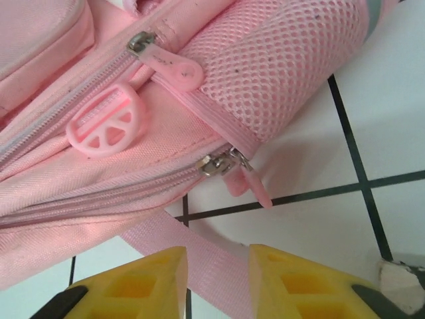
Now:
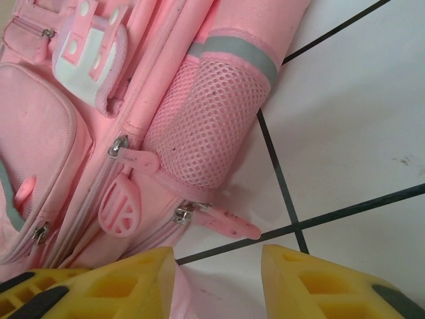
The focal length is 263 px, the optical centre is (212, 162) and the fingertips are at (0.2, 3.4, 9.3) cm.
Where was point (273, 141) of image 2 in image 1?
[345, 109]
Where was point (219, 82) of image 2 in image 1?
[327, 7]
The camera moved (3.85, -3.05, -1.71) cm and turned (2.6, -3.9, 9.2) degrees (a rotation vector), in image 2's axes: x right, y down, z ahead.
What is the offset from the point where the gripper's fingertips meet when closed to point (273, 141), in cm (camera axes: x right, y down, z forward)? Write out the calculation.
Same point in image 1: (345, 109)
Lens distortion: small
Without the rotation = (345, 109) rotated by (-2.6, 3.9, -9.2) degrees = (357, 97)
Disparity in x = 357 − 273 = 84 px
Pixels from centre = 357 − 212 = 145 px
Depth = (focal length × move right − pixels from centre × move ahead) / disparity = (263 × 3.85 − 145 × (-1.71)) / 84 = (1012.55 − (-247.95)) / 84 = 1260.5 / 84 = 15.0 cm
Right of the camera = (x − centre x) × depth / focal length = (273 − 212) × 15.0 / 263 = 3.5 cm
Down from the camera = (y − centre y) × depth / focal length = (141 − 162) × 15.0 / 263 = -1.2 cm
Offset = (right, down, depth) − fingertips = (3.5, -1.2, 15.0) − (0.2, 3.4, 9.3) = (3.3, -4.6, 5.7) cm
Is that point where the fingertips would close? no
